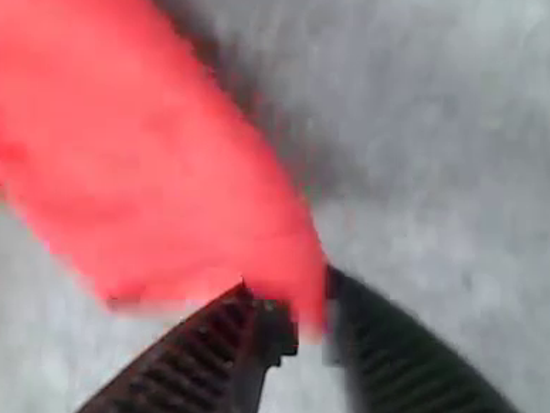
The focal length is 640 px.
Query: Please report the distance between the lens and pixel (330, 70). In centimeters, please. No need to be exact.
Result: 14cm
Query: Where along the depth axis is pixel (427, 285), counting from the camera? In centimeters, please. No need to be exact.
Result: 17cm
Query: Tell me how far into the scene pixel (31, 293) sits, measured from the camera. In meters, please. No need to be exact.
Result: 0.18m
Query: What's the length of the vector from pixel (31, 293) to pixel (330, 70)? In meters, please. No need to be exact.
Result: 0.10m
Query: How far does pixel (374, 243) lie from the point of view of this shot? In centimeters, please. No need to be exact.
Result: 16cm
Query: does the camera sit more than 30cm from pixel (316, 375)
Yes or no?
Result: no
